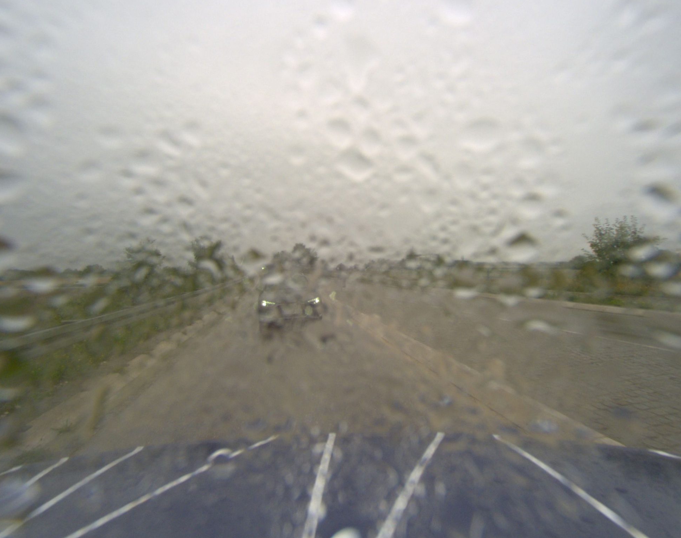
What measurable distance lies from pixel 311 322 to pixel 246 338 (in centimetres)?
169

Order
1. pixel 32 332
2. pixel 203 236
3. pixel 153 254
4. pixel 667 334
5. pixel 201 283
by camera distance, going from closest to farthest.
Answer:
1. pixel 32 332
2. pixel 667 334
3. pixel 153 254
4. pixel 201 283
5. pixel 203 236

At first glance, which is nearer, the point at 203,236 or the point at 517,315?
the point at 517,315

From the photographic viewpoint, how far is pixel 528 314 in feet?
44.7

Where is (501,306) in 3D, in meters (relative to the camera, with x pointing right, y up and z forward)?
(7.49, -1.75, 15.24)

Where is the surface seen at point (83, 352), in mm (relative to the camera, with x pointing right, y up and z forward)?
(-4167, -1352, 5058)

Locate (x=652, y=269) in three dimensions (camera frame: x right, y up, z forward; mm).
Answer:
(14896, -17, 15734)

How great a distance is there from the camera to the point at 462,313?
36.3 ft

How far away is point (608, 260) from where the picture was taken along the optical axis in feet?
56.7

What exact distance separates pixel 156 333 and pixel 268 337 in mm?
2796

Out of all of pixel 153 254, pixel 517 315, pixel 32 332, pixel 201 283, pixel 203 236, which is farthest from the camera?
pixel 203 236

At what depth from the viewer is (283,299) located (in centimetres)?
827

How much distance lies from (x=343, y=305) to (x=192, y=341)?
602 cm

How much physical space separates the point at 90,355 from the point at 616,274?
20.9 meters

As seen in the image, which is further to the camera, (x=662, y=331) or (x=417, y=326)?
(x=662, y=331)

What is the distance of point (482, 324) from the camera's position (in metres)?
7.82

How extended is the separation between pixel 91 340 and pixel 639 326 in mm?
13605

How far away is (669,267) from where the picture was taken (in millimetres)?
15222

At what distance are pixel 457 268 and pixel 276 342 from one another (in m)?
20.0

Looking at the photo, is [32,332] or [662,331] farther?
[662,331]

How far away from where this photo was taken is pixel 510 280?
68.6ft

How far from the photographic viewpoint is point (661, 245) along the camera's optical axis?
15.7 m

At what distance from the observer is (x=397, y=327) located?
25.4 feet
